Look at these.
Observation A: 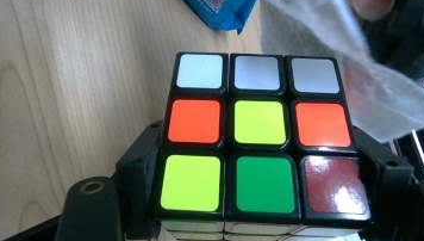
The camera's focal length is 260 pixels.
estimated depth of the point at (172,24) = 0.22 m.
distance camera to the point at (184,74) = 0.09 m.
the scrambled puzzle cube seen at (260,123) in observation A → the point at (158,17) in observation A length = 0.17 m.
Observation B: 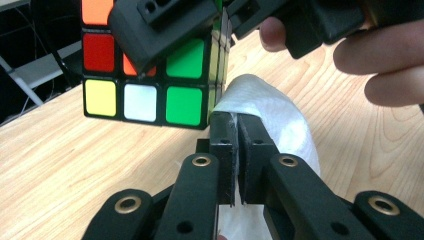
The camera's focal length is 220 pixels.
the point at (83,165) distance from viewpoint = 0.24 m.
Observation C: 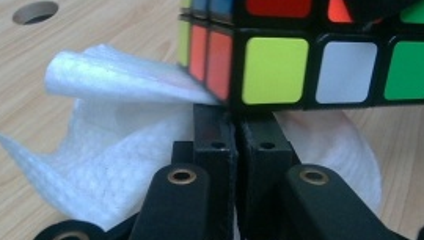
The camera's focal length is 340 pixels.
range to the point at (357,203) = 0.06 m.
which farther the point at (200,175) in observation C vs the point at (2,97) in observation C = The point at (2,97) in observation C.
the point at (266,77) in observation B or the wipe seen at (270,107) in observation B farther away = The point at (266,77) in observation B.
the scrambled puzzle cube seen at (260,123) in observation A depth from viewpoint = 0.08 m.
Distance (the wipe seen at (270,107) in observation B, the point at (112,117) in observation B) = 0.08 m.
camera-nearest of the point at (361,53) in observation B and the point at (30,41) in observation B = The point at (361,53) in observation B.
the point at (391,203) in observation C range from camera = 0.19 m.
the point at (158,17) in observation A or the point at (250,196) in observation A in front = The point at (250,196) in observation A.
